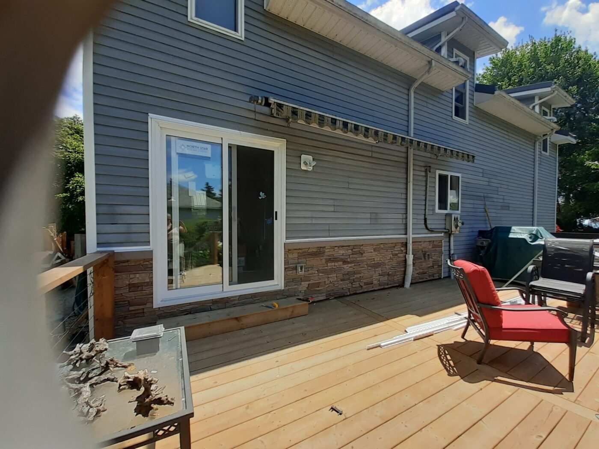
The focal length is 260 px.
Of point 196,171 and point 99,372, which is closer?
point 99,372

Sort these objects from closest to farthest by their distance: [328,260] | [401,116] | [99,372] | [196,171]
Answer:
1. [99,372]
2. [196,171]
3. [328,260]
4. [401,116]

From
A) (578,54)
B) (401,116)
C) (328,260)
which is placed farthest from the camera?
(578,54)

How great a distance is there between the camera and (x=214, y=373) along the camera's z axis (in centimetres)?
240

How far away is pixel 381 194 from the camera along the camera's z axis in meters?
5.21

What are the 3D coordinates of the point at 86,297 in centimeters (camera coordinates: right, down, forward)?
(-265, 91, 321)

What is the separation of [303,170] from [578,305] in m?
5.19

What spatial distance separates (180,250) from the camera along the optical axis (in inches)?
132

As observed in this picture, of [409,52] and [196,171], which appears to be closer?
[196,171]

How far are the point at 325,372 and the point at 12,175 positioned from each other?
2.92 metres

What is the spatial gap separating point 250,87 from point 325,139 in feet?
4.74

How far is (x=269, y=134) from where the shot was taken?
388cm

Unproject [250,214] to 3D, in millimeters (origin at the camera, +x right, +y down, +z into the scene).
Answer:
(-903, -185, 4770)

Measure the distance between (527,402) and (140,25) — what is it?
209 inches

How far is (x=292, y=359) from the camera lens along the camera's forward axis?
8.71 feet

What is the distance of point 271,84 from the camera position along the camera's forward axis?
389 centimetres

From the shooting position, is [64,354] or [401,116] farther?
[401,116]

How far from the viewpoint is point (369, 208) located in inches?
199

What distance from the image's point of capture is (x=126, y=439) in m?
1.09

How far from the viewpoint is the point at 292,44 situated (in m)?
4.06

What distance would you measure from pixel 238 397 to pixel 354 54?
5.40m

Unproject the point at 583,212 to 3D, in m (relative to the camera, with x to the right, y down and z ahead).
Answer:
(15.40, -0.64, 14.04)

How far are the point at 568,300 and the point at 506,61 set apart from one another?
21210 mm
